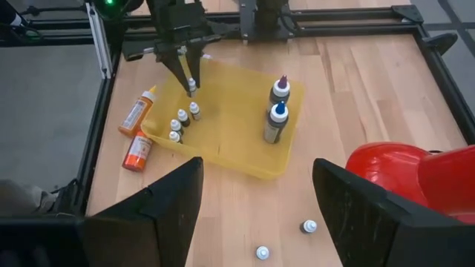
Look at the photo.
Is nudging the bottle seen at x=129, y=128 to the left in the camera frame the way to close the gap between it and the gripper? No
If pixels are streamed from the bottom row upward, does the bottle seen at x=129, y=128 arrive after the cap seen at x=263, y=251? Yes
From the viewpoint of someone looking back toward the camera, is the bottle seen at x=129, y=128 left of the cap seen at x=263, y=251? No
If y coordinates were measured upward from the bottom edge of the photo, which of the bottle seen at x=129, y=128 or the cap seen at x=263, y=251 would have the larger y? The bottle
